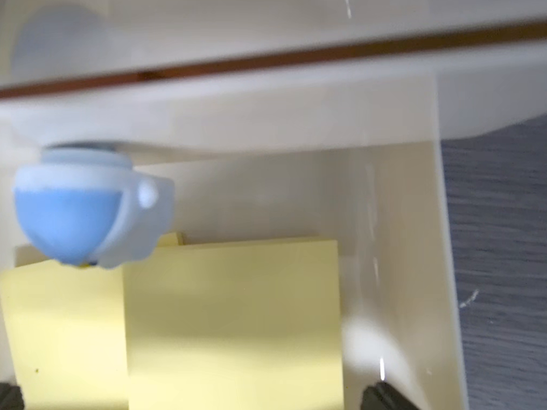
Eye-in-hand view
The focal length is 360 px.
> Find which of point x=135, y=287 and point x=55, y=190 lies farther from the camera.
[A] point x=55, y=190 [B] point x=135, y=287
[B]
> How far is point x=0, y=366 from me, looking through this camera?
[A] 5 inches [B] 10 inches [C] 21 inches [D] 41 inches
[A]
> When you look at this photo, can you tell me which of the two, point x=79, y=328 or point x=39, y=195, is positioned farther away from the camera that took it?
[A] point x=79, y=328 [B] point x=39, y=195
[A]
